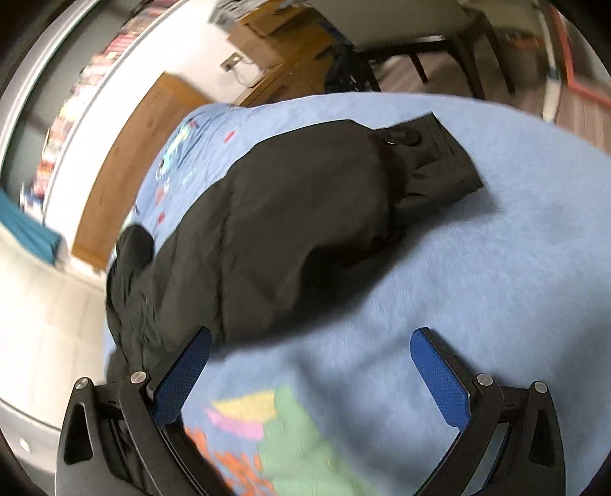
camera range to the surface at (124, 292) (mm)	411
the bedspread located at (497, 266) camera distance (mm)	92
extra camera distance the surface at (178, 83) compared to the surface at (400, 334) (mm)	940
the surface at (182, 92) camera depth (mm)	1105
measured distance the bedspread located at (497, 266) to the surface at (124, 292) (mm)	614
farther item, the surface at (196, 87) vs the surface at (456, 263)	surface at (196, 87)
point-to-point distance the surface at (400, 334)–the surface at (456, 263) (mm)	48
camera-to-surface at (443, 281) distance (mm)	108
